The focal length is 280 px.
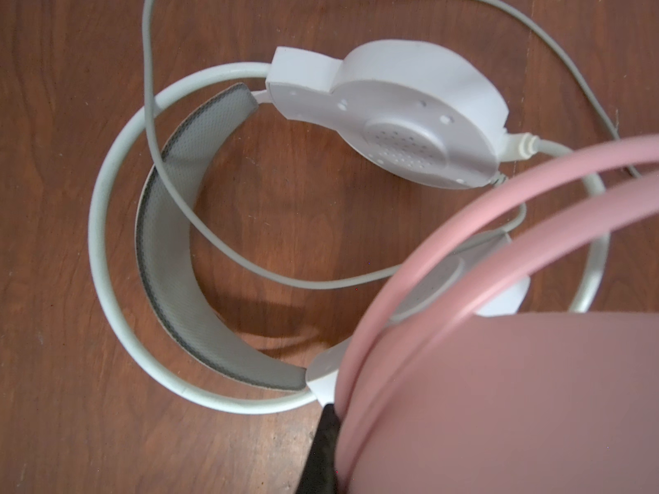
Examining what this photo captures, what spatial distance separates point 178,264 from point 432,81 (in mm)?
160

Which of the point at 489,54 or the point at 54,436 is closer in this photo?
the point at 54,436

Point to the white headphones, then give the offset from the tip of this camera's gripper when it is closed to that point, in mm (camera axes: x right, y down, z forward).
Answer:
(406, 119), offset (33, -111, 41)

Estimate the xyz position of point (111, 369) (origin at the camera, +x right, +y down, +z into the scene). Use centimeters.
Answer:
(-14.0, 7.4, 18.5)

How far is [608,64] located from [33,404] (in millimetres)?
497

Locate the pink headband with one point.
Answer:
(512,205)

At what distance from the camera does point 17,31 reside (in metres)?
0.188

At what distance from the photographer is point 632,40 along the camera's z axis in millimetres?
240

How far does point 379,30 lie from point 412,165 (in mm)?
114

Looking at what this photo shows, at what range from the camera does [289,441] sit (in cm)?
19.5

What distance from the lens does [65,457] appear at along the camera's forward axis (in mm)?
181

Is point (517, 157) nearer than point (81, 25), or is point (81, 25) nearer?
point (517, 157)

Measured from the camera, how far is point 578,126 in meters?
0.230

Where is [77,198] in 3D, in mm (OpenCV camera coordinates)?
(-160, -29, 188)

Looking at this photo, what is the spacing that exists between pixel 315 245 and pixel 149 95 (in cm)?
12.1

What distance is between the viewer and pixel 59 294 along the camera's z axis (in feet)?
0.605

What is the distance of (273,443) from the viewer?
0.194 meters

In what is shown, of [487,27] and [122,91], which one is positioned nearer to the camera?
[122,91]

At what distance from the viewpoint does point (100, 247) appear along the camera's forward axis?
0.153 meters
